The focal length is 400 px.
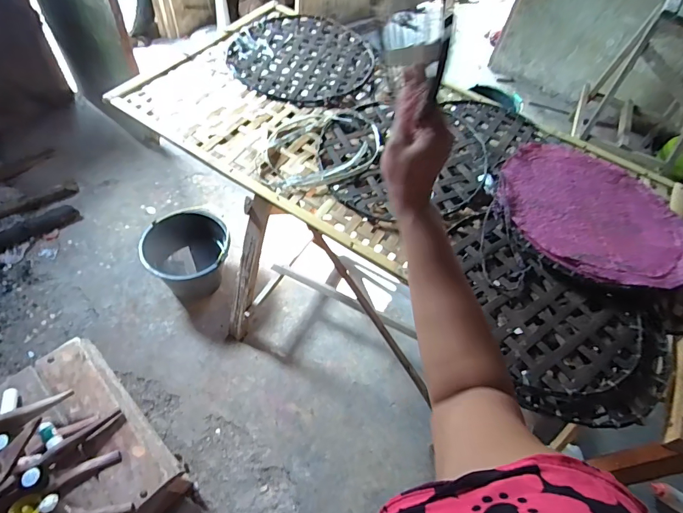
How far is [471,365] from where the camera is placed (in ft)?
1.25

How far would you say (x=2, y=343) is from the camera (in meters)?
1.50

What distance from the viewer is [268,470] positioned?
134.3 centimetres

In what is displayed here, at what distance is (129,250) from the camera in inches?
69.19

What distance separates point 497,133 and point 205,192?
4.970 feet

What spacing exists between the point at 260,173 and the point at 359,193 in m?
0.22

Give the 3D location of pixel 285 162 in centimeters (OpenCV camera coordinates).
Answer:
(-12.3, -20.7, 87.7)

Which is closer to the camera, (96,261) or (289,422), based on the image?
(289,422)

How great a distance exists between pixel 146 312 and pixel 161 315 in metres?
0.06

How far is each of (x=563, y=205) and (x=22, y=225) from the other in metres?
2.13

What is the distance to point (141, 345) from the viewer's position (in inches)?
60.34

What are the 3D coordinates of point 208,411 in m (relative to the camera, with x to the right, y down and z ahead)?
(-0.476, 0.553, 1.418)

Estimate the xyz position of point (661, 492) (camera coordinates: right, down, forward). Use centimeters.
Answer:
(111.4, 81.9, 140.1)

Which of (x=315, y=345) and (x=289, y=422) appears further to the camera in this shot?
(x=315, y=345)

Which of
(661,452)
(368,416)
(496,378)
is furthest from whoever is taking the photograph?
(368,416)

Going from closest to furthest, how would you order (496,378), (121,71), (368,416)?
1. (496,378)
2. (368,416)
3. (121,71)

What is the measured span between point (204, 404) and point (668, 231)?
1.43m

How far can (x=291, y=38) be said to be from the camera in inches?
44.78

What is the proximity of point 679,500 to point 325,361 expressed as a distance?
1.31 m

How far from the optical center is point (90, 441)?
3.409 feet

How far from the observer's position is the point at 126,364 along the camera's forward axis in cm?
148.7

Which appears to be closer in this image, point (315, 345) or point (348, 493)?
point (348, 493)

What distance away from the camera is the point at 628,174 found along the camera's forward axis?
90.5 centimetres
